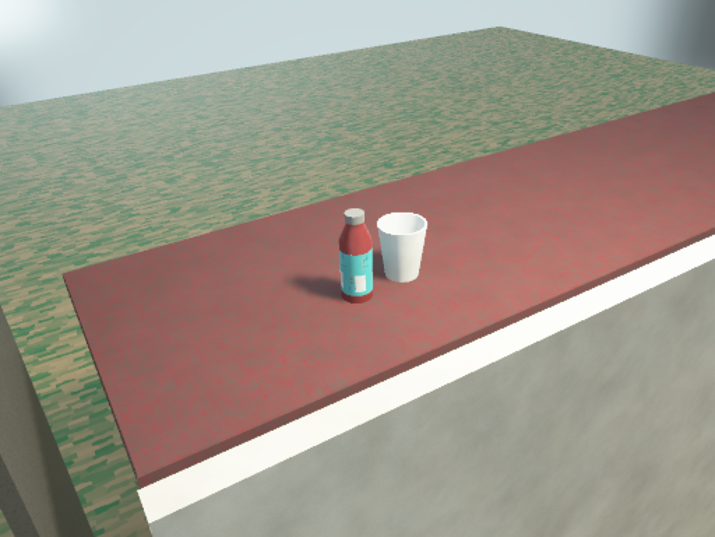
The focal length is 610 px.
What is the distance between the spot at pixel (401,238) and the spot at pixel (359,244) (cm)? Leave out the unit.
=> 8
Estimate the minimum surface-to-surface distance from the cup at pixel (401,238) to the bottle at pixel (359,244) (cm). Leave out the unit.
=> 3
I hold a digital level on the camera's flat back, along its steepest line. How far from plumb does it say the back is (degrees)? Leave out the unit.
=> 31
